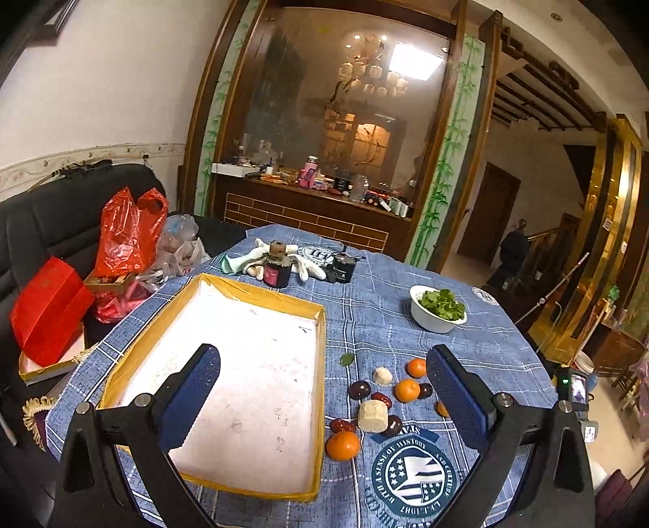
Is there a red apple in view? No
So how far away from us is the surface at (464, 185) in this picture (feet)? 4.0
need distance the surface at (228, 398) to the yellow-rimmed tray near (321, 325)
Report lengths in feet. 0.6
